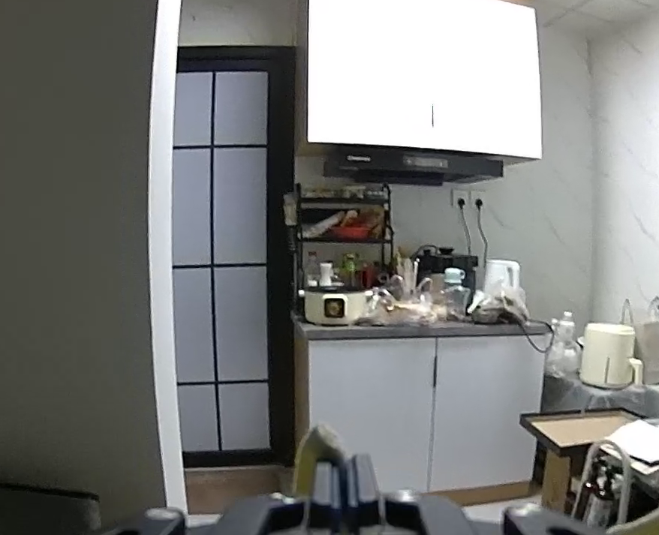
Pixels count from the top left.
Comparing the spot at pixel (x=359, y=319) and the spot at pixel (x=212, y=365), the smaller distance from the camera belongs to the spot at pixel (x=359, y=319).
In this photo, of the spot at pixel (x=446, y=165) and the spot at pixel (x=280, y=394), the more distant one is the spot at pixel (x=280, y=394).
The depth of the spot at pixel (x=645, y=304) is 2.22 metres.
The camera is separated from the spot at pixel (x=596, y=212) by 2.62 metres.
